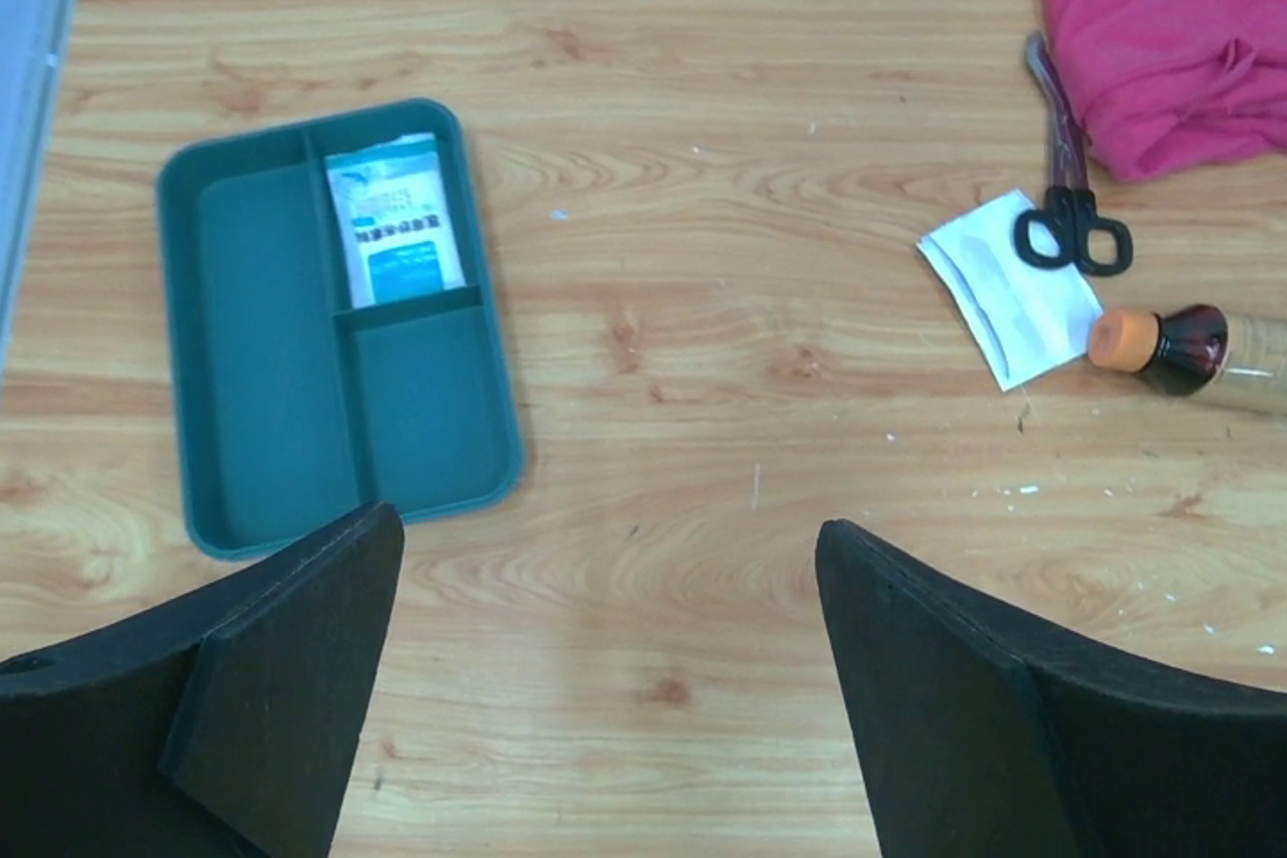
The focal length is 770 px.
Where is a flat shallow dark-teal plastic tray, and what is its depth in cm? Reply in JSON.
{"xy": [249, 358], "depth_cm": 39.2}
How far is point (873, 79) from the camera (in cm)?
42.3
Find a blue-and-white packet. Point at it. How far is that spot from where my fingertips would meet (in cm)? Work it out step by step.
Where the fingertips would meet: at (605, 533), depth ≈ 14.9 cm
Blue-and-white packet: at (401, 224), depth ≈ 40.3 cm
Ahead = object depth − fingertip depth = 40.3 − 14.9 = 25.4 cm
Right of the fingertips ≈ -10.8 cm
Down from the fingertips ≈ -13.0 cm
Straight-line distance = √(ahead² + right² + down²) = √(25.4² + (-10.8)² + (-13.0)²) = 30.5 cm
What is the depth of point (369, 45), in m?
0.433
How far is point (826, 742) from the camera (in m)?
0.347
